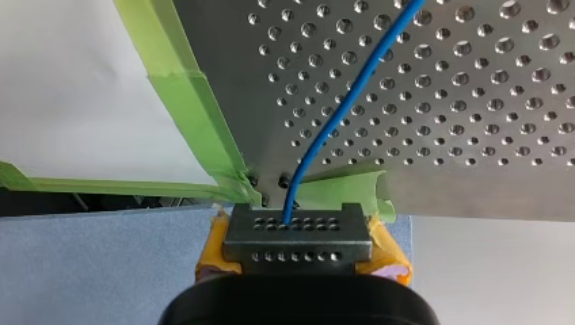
> Estimate the camera's range to the spot at 562,243. Measure in cm. Answer in JSON.
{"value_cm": 35.3}
> Give the depth of the spot at 208,115 relative to the camera. Measure in cm. Answer in JSON.
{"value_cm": 30.5}
> Depth comparison between the spot at 392,226 and the spot at 402,42: which is farther? Answer in JSON.
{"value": "spot at 392,226"}
> Give the depth of the spot at 307,50 relative to the camera. Measure in cm. Answer in JSON.
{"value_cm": 24.1}
> How far is the spot at 307,50 to the spot at 208,115 in cm? Answer in JSON.
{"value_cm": 10.0}
